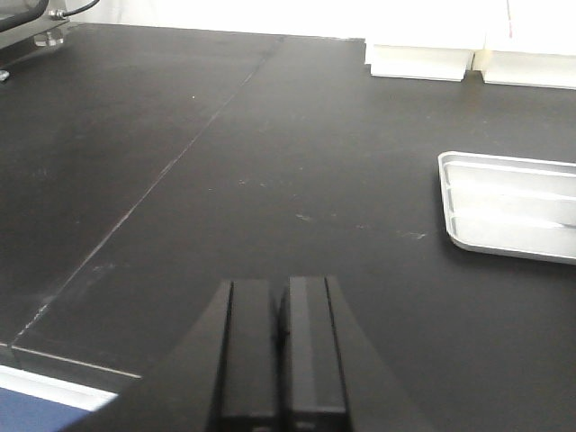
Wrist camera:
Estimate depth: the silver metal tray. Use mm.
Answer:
391 mm.
